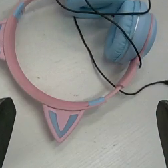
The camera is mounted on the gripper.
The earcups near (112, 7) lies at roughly 35.3cm from the camera.
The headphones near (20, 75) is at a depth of 33.4cm.
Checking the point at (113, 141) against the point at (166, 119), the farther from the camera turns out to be the point at (113, 141).
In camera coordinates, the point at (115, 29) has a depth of 34.6cm.
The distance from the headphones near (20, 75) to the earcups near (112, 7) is 15.2cm.
